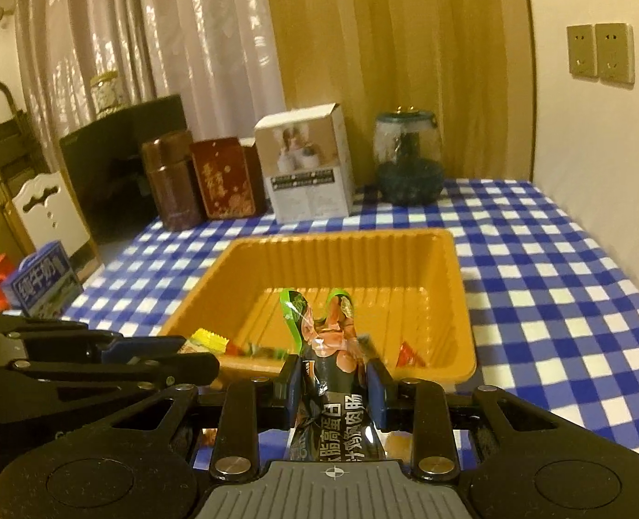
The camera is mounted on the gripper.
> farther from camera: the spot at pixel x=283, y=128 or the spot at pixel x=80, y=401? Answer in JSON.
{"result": "spot at pixel x=283, y=128"}
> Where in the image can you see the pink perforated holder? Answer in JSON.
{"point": null}
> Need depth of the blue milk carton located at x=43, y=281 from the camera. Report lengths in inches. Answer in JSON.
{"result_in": 29.4}
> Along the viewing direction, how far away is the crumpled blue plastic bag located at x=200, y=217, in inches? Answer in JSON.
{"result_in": null}
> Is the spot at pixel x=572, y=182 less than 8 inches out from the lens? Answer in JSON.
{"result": false}
